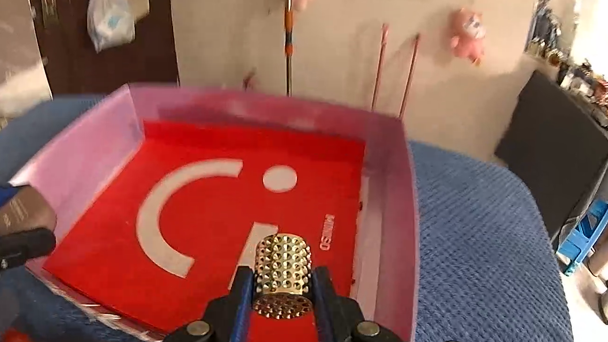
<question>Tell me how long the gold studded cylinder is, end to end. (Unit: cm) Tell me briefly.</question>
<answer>3.9 centimetres or so.</answer>
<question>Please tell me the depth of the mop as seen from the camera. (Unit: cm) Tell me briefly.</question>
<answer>Somewhere near 99.4 centimetres.</answer>
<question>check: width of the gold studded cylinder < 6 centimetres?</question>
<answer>Yes</answer>
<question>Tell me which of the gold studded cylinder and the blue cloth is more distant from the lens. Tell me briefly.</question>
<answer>The blue cloth, by depth.</answer>
